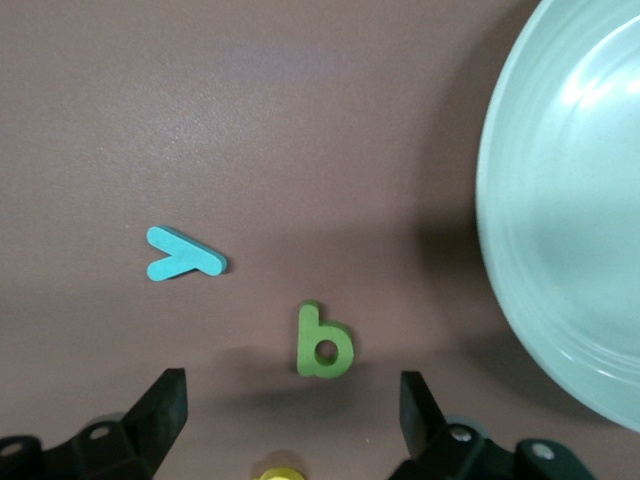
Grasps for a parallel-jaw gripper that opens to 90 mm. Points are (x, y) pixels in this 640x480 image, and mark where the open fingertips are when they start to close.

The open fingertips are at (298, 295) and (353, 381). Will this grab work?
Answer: No

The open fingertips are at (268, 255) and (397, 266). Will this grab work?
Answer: No

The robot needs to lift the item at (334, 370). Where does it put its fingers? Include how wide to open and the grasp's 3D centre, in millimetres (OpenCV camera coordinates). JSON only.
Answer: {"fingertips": [[274, 332], [378, 345]], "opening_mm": 46, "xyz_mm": [2, 43, 171]}

